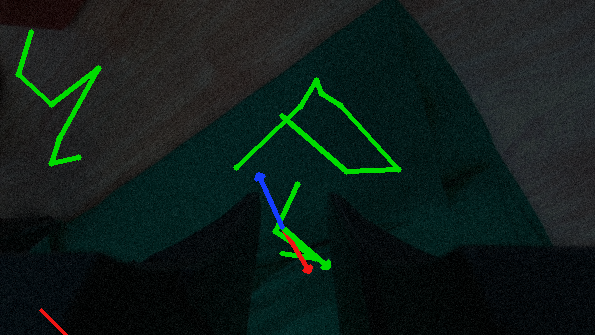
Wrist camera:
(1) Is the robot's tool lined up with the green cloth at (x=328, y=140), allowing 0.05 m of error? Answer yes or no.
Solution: yes
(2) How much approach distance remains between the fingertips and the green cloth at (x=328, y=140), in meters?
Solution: 0.062 m.
